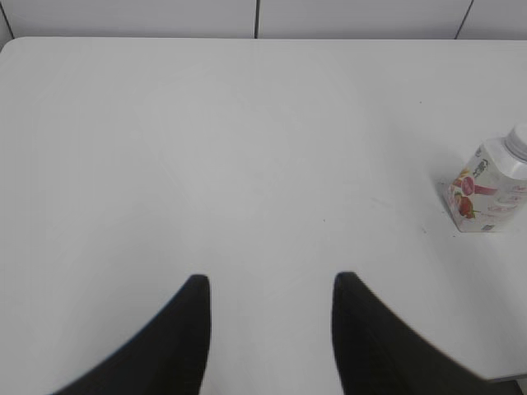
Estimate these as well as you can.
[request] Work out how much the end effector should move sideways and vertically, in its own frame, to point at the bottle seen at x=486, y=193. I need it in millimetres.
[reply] 206 millimetres to the right and 71 millimetres down
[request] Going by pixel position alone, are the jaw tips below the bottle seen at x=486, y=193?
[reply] yes
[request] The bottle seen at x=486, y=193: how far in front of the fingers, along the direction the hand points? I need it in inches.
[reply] ~10.2 inches
